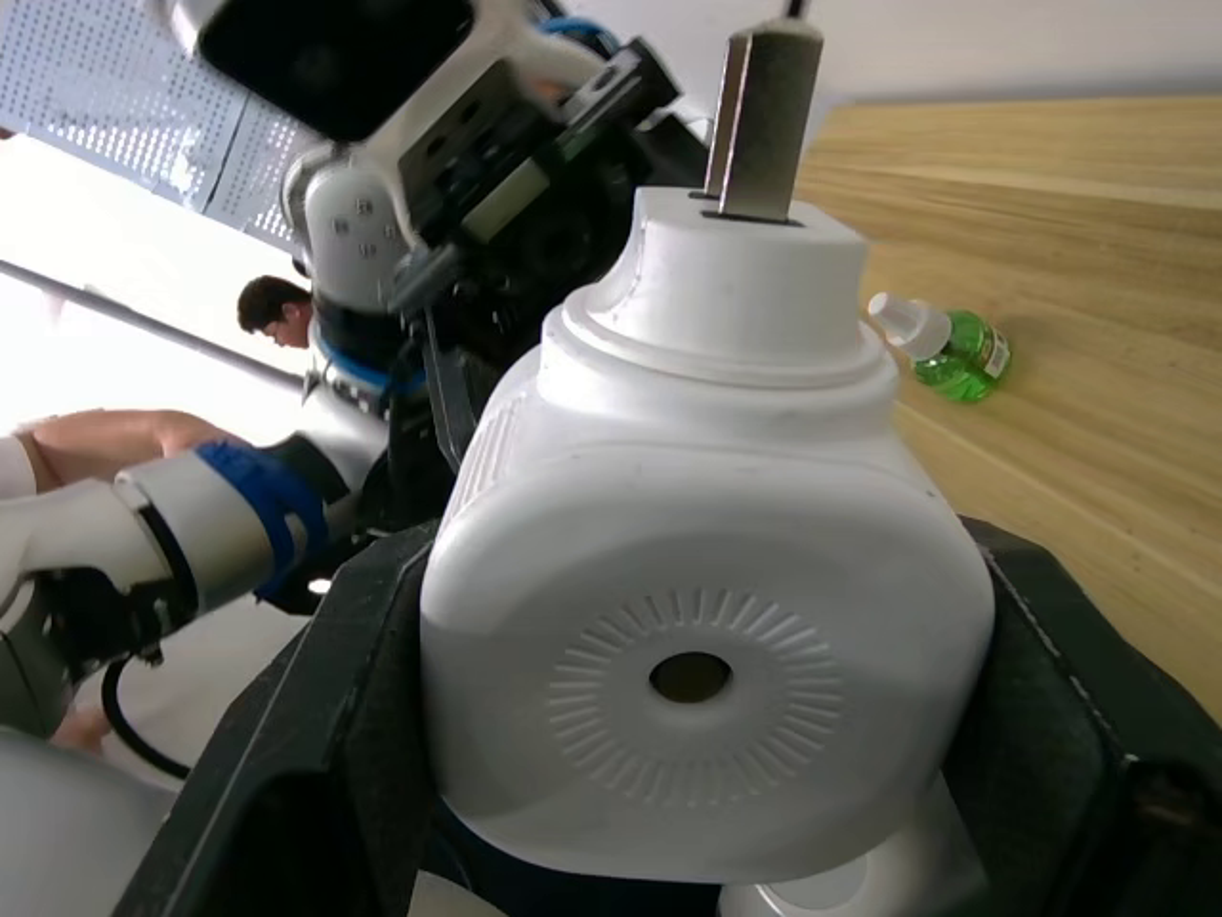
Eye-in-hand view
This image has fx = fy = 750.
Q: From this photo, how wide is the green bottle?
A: ~40 mm
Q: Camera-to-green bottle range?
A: ~419 mm
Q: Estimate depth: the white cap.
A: ~406 mm
